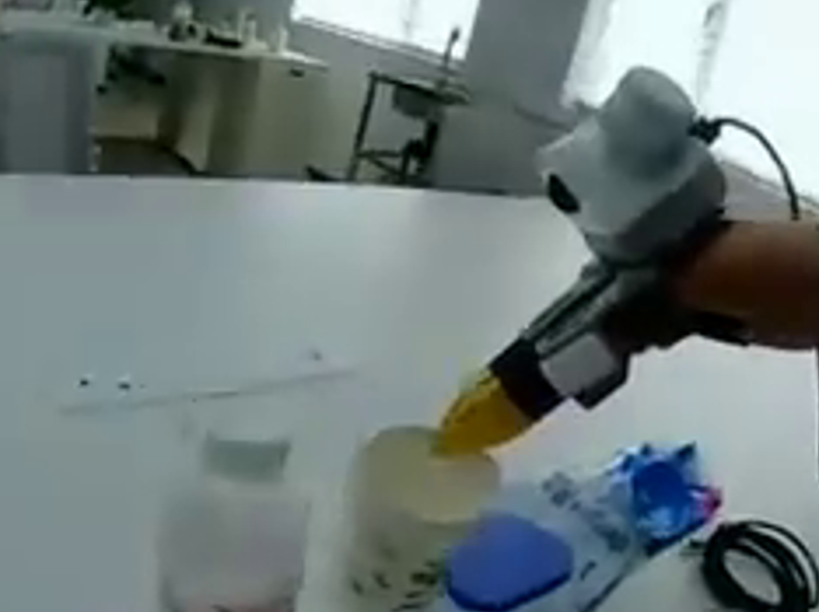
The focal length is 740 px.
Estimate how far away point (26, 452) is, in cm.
44.8
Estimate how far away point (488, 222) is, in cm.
137.0
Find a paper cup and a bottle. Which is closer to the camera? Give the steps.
Paper cup: at (411, 501), depth ≈ 32.3 cm
Bottle: at (232, 522), depth ≈ 25.9 cm
Comparison: 25.9 < 32.3
Closer: bottle
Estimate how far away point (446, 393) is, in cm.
70.3
